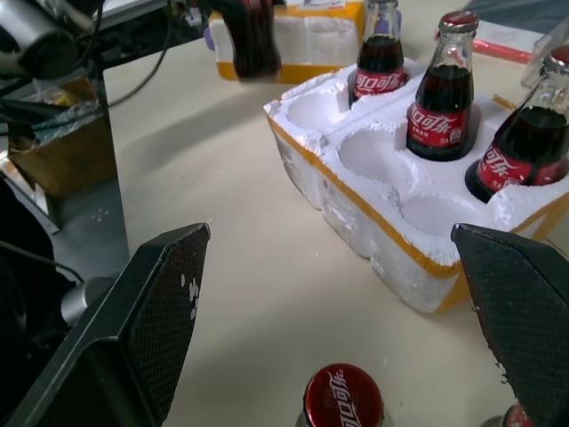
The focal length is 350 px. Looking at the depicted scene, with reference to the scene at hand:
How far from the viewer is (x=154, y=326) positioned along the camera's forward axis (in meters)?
0.064

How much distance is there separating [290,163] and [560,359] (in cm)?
32.1

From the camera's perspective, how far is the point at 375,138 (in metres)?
0.322

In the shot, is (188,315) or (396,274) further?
(396,274)

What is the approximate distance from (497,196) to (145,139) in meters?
0.471

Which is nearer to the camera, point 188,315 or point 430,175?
point 188,315

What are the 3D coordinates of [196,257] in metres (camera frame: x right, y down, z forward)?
(-0.021, 0.011, 0.088)

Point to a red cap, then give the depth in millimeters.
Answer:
[343, 396], 135 millimeters

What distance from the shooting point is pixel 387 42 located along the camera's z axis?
13.19 inches

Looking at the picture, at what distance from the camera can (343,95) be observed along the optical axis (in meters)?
0.363

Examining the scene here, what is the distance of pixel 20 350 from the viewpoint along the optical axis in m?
0.352

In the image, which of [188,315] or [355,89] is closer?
[188,315]

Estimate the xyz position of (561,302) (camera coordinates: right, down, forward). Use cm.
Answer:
(5.0, 1.6, 6.1)

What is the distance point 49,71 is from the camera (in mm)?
393

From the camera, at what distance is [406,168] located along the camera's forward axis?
30.9 cm

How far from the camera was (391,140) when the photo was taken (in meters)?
0.318

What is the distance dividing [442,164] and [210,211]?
0.838ft

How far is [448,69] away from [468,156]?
0.258 feet
